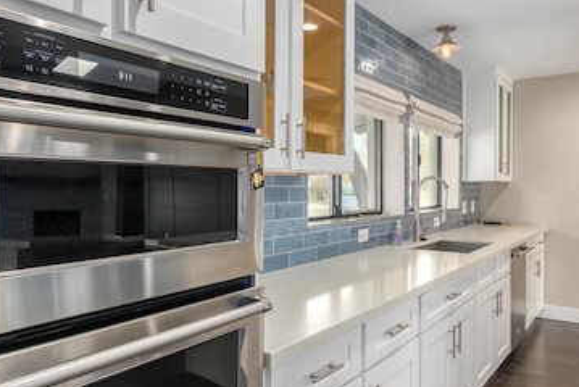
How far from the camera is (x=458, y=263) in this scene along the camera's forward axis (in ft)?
7.84

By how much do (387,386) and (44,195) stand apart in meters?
1.43

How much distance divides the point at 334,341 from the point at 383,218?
1.74 m

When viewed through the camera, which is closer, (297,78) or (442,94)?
(297,78)

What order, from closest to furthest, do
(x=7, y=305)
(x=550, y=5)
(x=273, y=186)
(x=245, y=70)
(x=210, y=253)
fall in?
(x=7, y=305) < (x=210, y=253) < (x=245, y=70) < (x=273, y=186) < (x=550, y=5)

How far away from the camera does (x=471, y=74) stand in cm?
436

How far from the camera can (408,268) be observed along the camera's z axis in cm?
227

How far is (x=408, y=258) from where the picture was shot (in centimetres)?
256

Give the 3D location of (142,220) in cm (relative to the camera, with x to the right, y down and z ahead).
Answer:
(-26, 5, 86)

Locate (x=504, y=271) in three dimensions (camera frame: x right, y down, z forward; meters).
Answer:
(1.53, 0.55, 3.22)

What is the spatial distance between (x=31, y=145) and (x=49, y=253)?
0.54 ft

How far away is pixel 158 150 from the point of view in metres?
0.86

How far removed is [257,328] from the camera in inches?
42.8

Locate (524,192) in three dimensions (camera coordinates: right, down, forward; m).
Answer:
(2.49, -0.01, 4.76)

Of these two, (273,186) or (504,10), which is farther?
(504,10)

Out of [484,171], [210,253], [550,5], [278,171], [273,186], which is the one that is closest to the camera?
[210,253]

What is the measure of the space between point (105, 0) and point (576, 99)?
15.9 feet

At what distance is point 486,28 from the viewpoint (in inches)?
125

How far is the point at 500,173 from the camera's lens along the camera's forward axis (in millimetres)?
4430

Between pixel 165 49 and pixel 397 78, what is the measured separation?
2.57m

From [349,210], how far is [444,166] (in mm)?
1672

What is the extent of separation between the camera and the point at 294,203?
2299 millimetres

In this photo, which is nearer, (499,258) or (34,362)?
(34,362)
